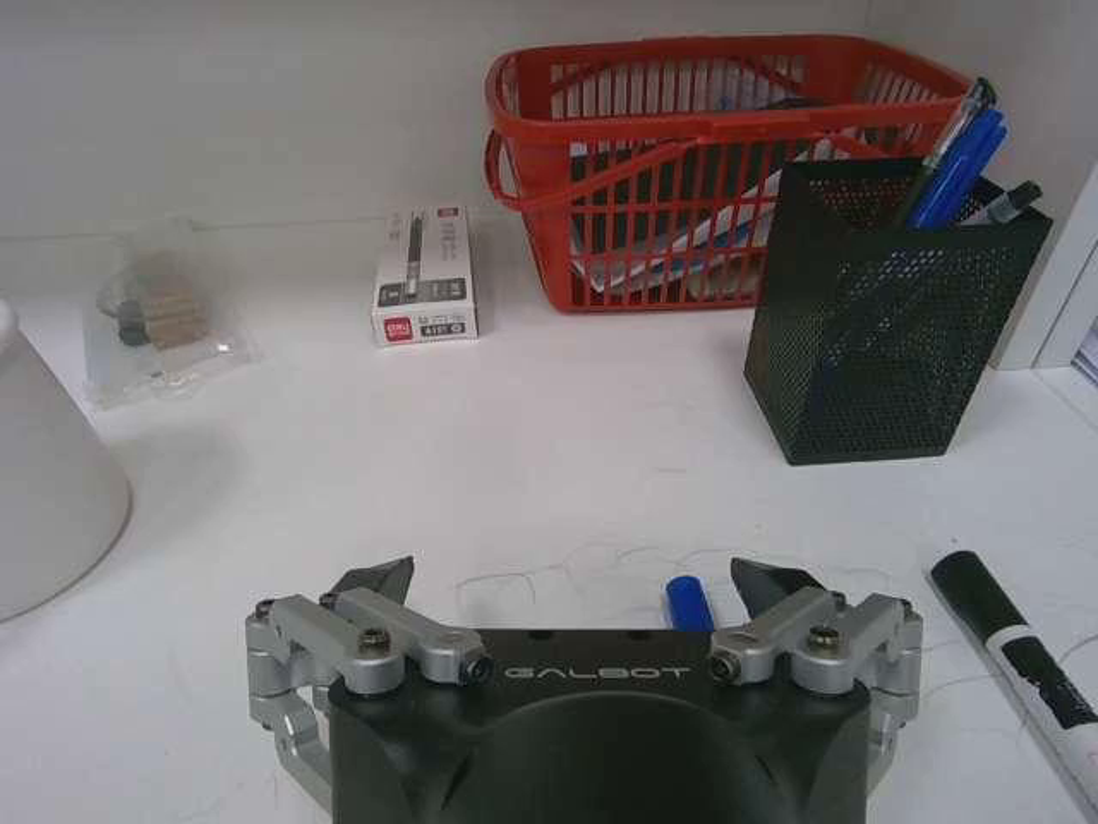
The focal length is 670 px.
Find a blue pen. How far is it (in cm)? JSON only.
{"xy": [687, 601], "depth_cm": 22.8}
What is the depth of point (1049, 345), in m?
0.333
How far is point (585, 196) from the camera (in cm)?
33.9
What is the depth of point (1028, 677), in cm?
20.5
